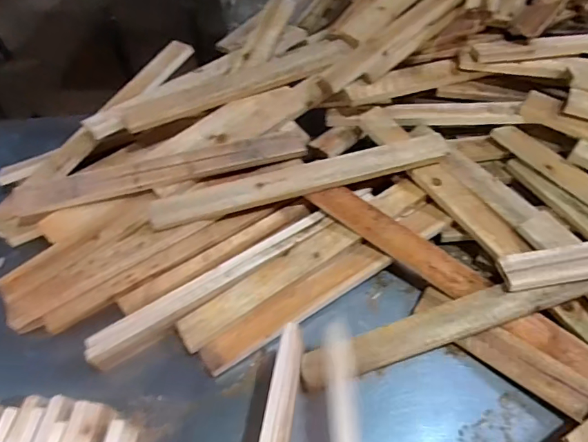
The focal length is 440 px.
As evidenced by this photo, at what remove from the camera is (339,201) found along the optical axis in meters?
0.71

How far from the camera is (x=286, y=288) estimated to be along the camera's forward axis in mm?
673

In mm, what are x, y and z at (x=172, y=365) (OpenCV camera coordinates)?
(-173, 206, 631)

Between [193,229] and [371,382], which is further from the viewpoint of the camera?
[193,229]

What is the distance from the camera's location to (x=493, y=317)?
0.59 meters

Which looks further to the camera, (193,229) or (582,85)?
(582,85)

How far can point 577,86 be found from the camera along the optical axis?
0.80m

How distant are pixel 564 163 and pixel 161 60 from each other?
30.61 inches

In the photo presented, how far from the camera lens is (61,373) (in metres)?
0.66

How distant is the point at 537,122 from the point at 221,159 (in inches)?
22.25

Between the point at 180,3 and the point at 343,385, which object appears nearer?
the point at 343,385

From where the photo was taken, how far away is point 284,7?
0.91 metres

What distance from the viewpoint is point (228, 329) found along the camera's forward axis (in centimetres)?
63.7

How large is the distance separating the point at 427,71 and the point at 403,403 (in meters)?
0.61

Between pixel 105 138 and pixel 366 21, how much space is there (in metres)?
0.55

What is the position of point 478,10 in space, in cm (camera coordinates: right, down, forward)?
(32.5, -37.1, 77.8)

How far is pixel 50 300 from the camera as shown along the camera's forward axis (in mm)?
659

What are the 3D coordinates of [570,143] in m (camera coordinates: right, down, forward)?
(0.484, -0.136, 0.775)

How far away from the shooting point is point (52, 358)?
676 millimetres

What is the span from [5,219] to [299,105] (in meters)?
0.56

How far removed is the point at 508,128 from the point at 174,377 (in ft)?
2.32

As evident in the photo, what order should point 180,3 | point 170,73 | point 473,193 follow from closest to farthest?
point 473,193 → point 170,73 → point 180,3

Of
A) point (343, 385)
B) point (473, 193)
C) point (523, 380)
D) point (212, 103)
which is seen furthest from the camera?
point (212, 103)
